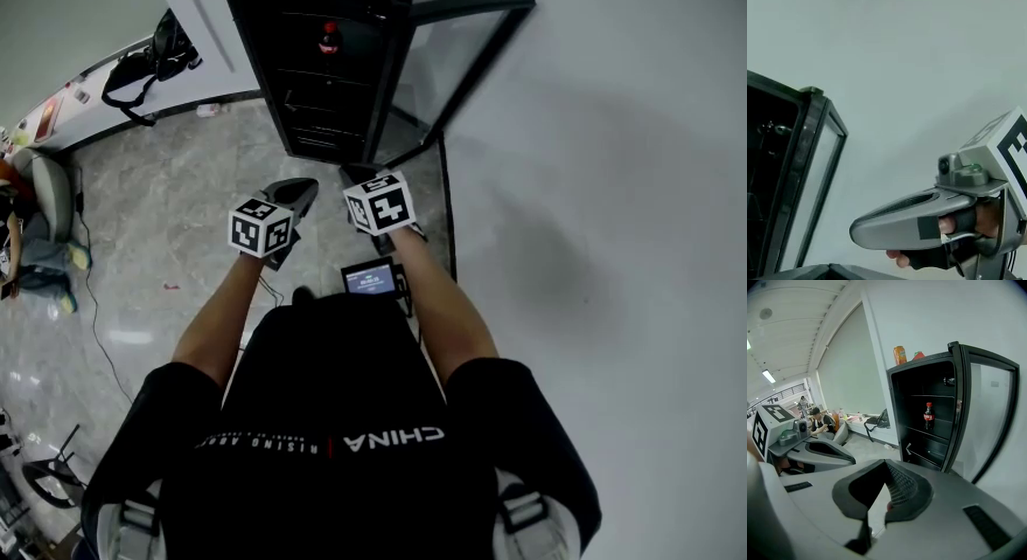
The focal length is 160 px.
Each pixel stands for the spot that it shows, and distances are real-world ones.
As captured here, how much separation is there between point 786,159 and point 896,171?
39.2 centimetres

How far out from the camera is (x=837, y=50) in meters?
0.86

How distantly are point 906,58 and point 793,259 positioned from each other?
3.628 ft

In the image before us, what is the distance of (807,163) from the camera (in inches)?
13.38

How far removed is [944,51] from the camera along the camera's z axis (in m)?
0.66

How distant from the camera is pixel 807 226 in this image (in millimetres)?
618

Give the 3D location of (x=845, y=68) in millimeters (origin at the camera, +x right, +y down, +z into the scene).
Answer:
(-200, -390, 849)

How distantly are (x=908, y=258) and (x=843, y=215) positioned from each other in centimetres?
57.2

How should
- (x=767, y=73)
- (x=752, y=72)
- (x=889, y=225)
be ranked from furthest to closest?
1. (x=767, y=73)
2. (x=752, y=72)
3. (x=889, y=225)

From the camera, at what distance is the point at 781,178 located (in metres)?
0.34

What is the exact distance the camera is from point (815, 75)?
796 millimetres

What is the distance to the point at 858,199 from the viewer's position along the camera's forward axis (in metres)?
0.63

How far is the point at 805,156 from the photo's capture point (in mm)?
340

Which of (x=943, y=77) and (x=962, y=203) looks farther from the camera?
(x=943, y=77)

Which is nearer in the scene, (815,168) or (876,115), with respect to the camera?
(815,168)

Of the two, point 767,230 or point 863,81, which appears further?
point 863,81

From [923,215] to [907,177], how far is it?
480 millimetres

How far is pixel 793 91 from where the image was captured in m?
0.35

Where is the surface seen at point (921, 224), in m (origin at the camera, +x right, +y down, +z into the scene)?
(0.029, 0.061, 0.114)

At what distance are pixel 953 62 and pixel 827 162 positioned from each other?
25.25 inches

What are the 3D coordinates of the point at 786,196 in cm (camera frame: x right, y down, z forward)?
(-23.7, 13.1, 31.8)

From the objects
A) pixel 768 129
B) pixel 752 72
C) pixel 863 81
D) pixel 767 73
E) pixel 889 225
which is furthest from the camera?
pixel 863 81

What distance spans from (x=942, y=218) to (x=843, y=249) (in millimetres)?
668
